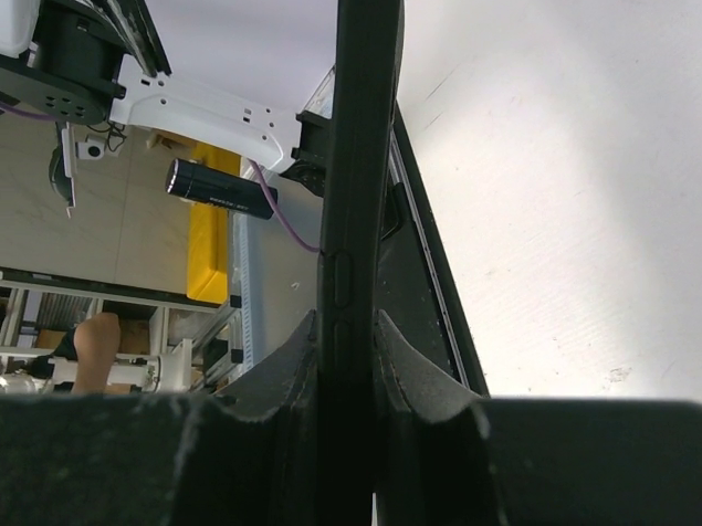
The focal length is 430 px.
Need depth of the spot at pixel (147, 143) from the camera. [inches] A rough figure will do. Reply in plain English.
The range from the camera to the spot at pixel (147, 143) is 115 in.
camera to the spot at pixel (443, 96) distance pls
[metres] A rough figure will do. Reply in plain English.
The spot at pixel (443, 96) has a depth from the camera of 0.53 m.
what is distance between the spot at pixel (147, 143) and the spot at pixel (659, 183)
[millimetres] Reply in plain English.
Taking depth into account, the spot at pixel (147, 143) and the spot at pixel (659, 183) are 3148 mm apart.
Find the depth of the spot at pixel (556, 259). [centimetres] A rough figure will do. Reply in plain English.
From where the picture was taken, the spot at pixel (556, 259) is about 37 cm away.
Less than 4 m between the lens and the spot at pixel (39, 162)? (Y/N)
Y
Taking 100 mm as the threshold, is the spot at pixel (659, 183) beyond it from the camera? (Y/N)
Y
